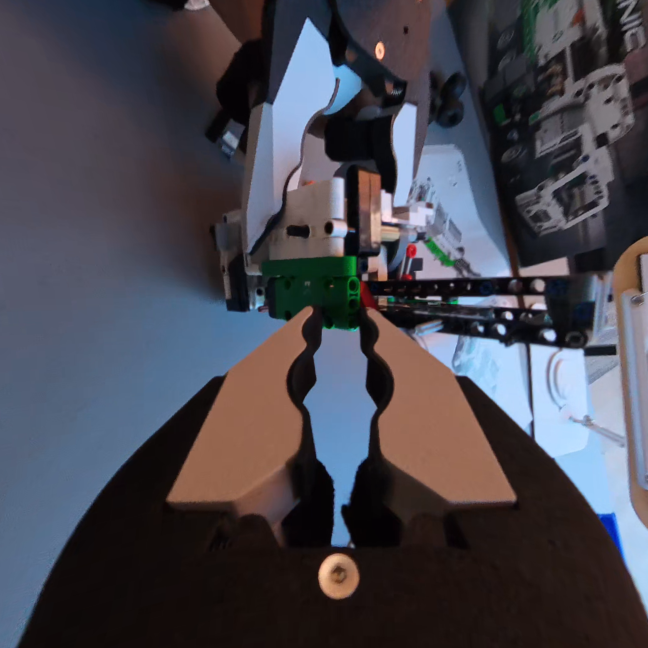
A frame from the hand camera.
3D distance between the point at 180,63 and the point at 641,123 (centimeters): 43.7
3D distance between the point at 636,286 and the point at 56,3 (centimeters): 55.3
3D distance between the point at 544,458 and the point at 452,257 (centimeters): 34.4
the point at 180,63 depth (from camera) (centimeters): 26.8
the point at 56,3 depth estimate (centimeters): 23.4
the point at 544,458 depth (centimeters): 6.7
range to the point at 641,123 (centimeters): 33.8
